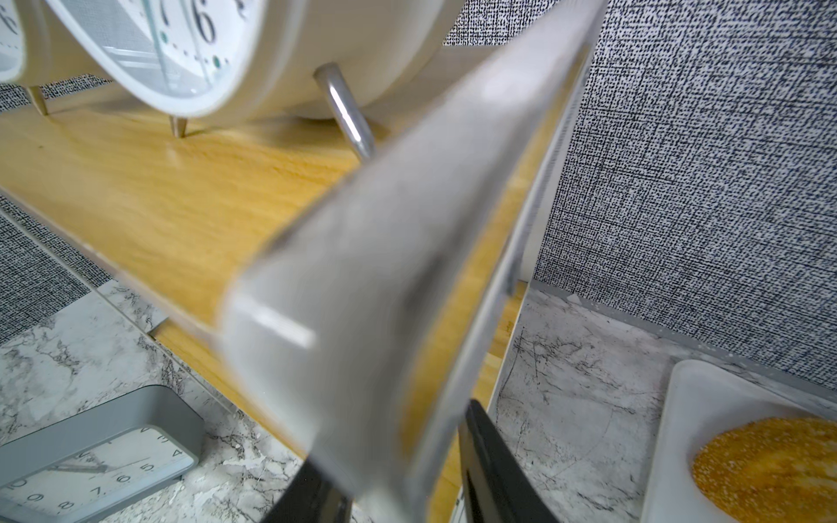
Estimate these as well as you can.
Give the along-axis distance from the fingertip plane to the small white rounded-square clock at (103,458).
About 10.4 cm, forward only.

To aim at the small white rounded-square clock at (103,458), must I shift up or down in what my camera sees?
Go down.

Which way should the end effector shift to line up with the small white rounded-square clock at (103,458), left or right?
Hmm, left.

